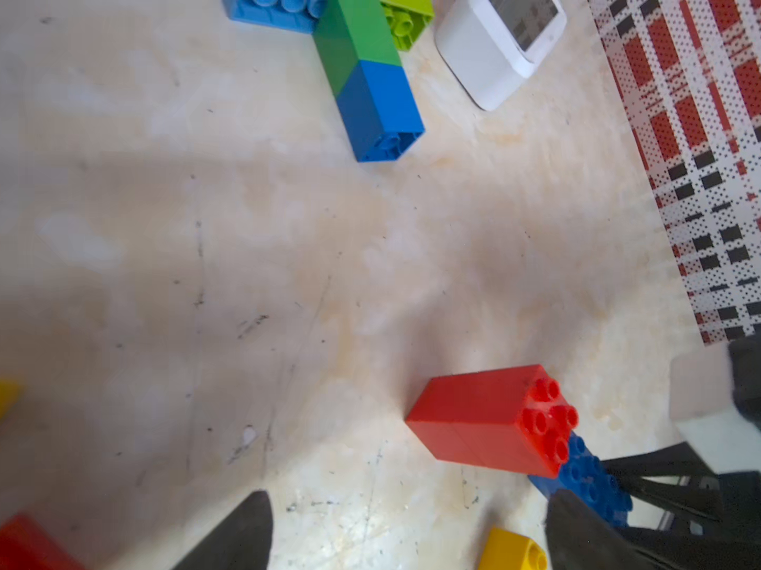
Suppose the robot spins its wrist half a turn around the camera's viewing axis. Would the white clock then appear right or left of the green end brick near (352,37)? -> left
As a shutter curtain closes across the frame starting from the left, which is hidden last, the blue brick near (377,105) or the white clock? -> the white clock
